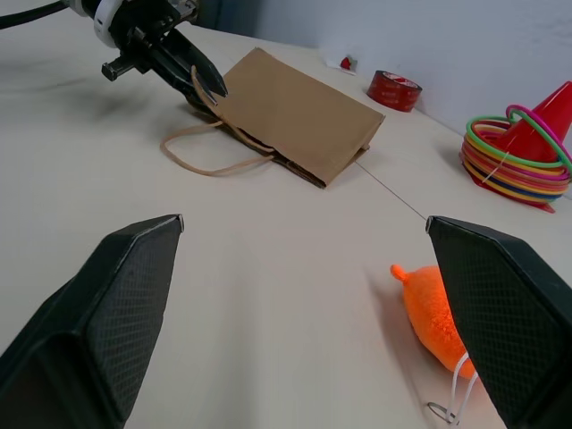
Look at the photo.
Q: Identify the one closer to the camera: point (419, 282) or point (385, 213).
A: Point (419, 282).
Q: Identify the one closer to the camera: point (293, 74) or point (146, 354).
A: Point (146, 354).
Q: Identify the one closer to the camera: point (380, 191) or point (332, 335).
A: Point (332, 335).
Q: Distance of point (276, 337) from the lens in centimetres?
A: 20.1 centimetres.
Q: Now find how far point (276, 337) is from point (146, 354). [centimetres]
A: 13.5 centimetres.
Q: Please estimate how far point (380, 191) lies from point (293, 74). [centimetres]
A: 16.8 centimetres.
